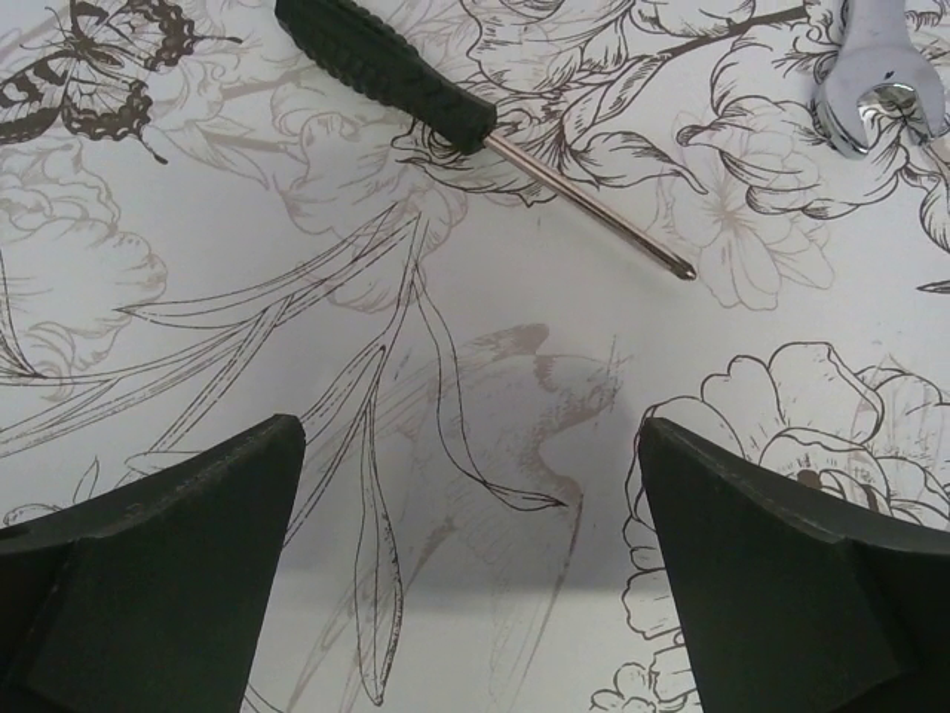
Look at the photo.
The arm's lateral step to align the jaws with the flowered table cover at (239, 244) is 0.06 meters to the left.
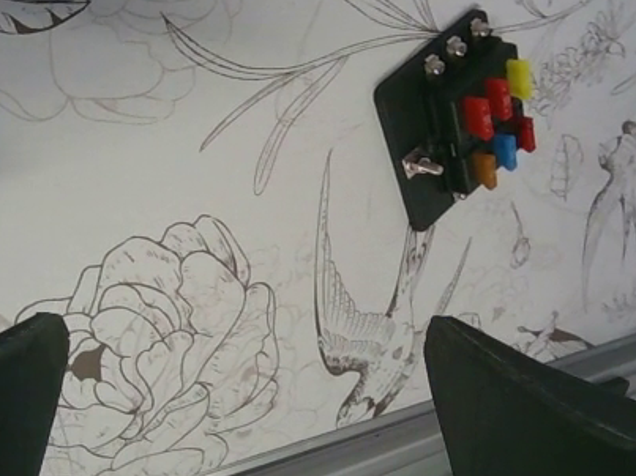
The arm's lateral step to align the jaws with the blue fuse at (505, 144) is 0.12 meters to the right.
